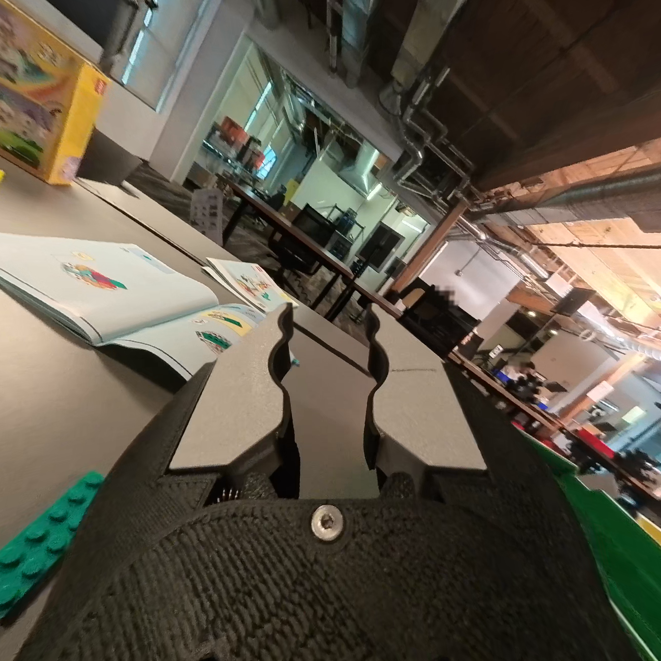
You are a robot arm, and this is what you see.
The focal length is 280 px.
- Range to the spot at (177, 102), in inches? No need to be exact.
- Looking through the camera, the spot at (177, 102) is about 167 in away.
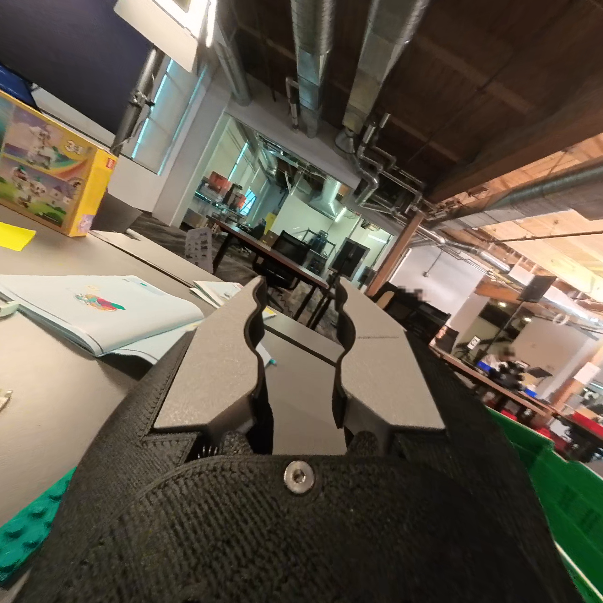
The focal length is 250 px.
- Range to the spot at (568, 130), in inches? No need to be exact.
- Looking through the camera, the spot at (568, 130) is about 86 in away.
